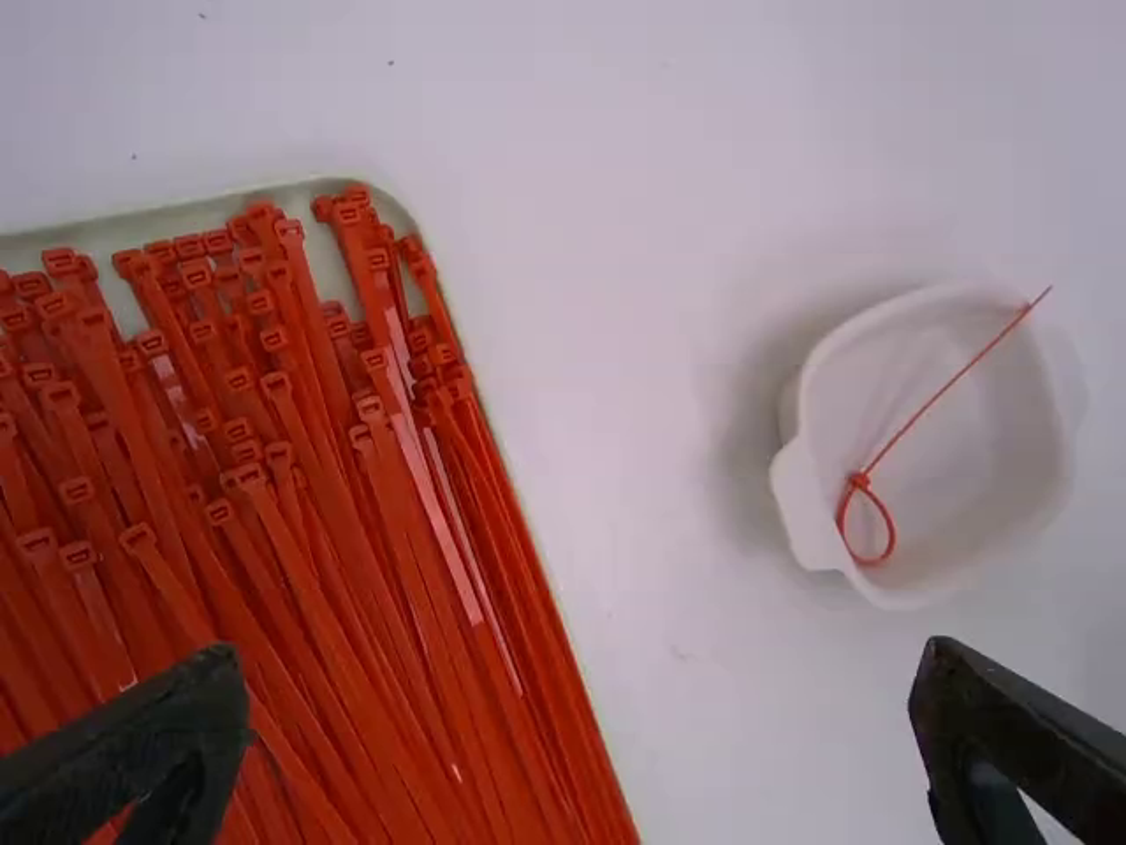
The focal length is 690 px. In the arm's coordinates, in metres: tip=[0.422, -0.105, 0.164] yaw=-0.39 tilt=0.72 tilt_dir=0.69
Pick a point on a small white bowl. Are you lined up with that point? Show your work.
Small white bowl: at (975, 479)
Going straight down, the gripper lands at: (400, 592)
Offset right in the picture ≈ 0.336 m
Offset up in the picture ≈ 0.053 m
Picture right, in the arm's axes = (cos(yaw), sin(yaw)) = (cos(-0.39), sin(-0.39)) = (0.925, -0.380)
Picture up, in the arm's axes = (-sin(yaw), cos(yaw)) = (0.380, 0.925)
Move = offset right × picture right + offset up × picture up = 0.336 × (0.925, -0.380) + 0.053 × (0.380, 0.925) = (0.331, -0.079) m
New position = tip + move = (0.422, -0.105) + (0.331, -0.079) = (0.753, -0.184) m
Length of the move = √(0.331² + (-0.079)²) = 0.340 m
Lined up (within 0.02 m)? 0.340 ≥ 0.02, so no
